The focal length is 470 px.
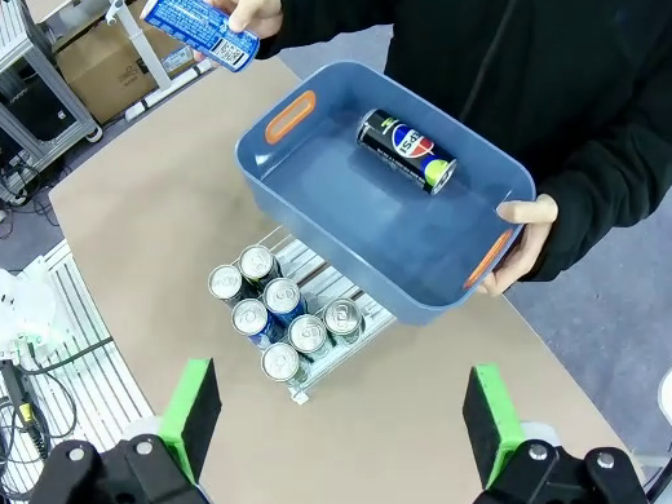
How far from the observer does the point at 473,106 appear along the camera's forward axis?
63.1cm

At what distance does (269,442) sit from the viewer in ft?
2.32

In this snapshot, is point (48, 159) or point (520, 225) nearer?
point (520, 225)

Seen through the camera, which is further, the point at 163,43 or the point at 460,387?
the point at 163,43

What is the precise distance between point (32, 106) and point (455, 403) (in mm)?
2160

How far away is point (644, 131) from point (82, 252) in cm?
98.9

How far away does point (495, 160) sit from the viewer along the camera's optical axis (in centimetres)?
49.2

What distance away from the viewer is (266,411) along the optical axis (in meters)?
0.73

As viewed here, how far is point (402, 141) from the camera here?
525mm

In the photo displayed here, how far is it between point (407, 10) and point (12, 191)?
2008mm

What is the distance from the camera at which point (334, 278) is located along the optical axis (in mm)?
783

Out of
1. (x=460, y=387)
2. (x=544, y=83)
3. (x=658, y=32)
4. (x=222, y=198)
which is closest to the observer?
(x=658, y=32)

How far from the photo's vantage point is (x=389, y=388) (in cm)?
72.3

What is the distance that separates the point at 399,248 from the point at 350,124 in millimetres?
181

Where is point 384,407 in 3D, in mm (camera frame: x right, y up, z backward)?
(78, -249, -713)

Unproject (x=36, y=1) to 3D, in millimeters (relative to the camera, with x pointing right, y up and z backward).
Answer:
(-1103, 918, -1279)

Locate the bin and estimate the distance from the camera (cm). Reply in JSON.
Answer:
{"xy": [406, 153], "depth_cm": 52.3}

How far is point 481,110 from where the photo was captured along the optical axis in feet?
2.05
